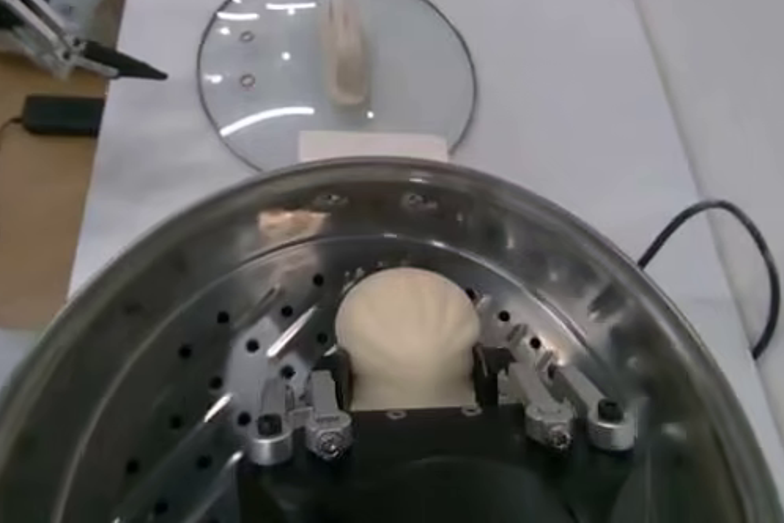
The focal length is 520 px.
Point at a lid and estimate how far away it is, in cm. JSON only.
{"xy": [263, 63], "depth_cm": 50.5}
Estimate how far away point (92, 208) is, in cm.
43.2
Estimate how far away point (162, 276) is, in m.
0.226
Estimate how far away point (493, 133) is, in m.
0.529
